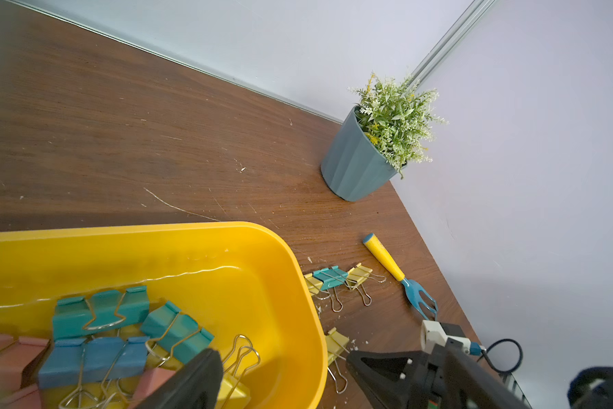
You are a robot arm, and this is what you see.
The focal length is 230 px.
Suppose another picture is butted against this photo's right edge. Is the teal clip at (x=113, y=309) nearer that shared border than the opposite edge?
no

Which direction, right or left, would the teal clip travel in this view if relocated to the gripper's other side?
right

